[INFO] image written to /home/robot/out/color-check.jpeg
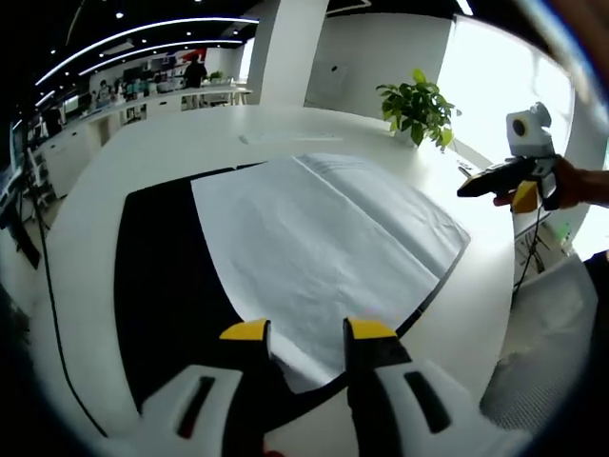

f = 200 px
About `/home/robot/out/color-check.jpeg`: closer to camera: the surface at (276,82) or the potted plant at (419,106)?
The potted plant at (419,106)

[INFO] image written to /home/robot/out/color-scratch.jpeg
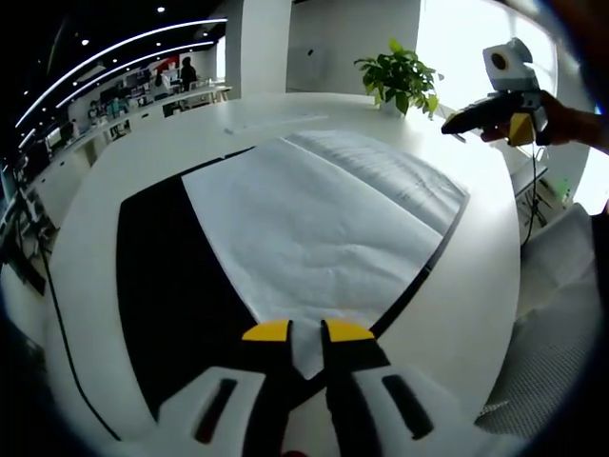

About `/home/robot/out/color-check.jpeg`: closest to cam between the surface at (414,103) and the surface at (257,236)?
The surface at (257,236)

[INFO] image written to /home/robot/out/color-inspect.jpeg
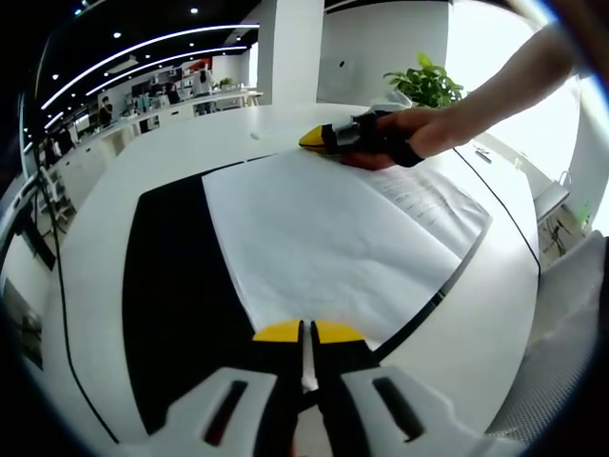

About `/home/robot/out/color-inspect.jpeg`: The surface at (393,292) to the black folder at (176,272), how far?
~17.6 cm

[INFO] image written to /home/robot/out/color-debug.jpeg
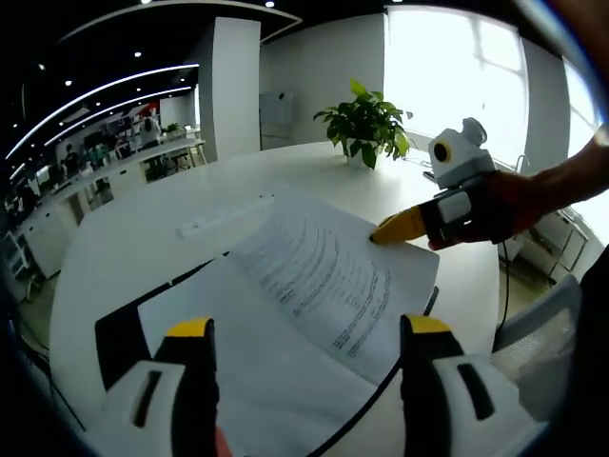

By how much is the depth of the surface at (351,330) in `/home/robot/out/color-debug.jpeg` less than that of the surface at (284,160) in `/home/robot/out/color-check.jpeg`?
11.9 cm

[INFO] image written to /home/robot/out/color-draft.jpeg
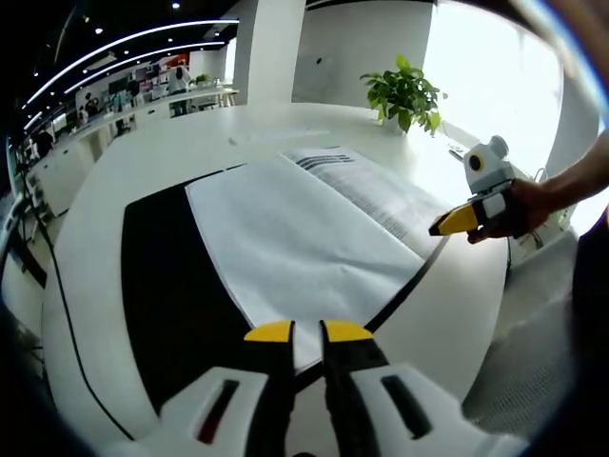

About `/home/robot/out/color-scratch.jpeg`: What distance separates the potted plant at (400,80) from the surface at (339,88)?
~230.8 cm

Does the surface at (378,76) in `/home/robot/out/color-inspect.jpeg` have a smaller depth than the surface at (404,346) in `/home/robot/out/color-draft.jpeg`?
No

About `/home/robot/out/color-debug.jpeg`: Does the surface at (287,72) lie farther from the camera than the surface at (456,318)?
Yes

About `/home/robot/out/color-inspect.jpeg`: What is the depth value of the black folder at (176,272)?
~14.1 cm

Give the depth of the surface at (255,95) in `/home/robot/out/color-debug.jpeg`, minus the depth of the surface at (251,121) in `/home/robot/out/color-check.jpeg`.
179.9 cm

